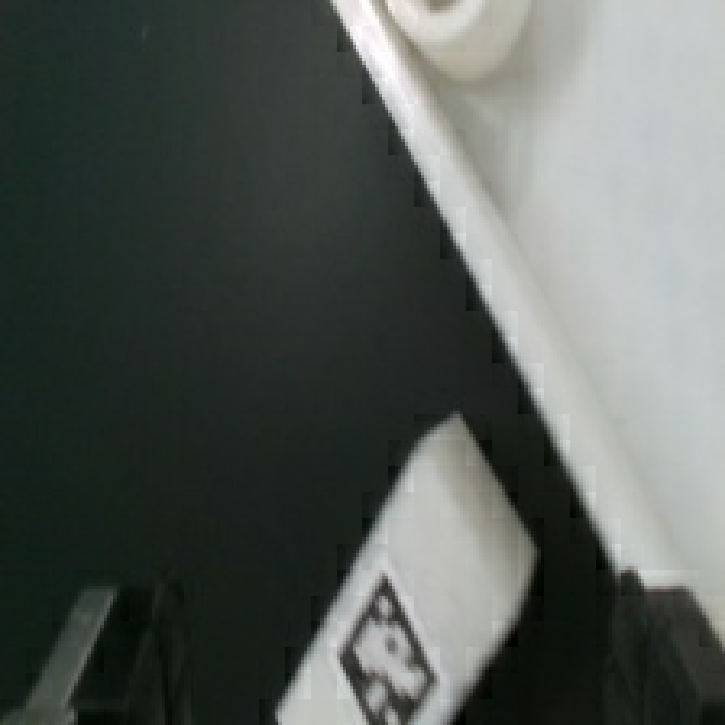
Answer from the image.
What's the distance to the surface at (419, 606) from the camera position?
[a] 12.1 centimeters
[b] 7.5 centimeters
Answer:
[a] 12.1 centimeters
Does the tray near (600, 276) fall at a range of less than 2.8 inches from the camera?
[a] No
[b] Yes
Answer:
[a] No
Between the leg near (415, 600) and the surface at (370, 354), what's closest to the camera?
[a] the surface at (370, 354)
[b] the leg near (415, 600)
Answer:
[b] the leg near (415, 600)
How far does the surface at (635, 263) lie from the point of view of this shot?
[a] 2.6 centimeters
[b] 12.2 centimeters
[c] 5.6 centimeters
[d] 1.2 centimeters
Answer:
[b] 12.2 centimeters
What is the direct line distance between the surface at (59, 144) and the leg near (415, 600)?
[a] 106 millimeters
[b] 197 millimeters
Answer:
[b] 197 millimeters
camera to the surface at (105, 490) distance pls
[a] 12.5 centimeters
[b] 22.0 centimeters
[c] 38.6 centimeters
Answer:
[b] 22.0 centimeters
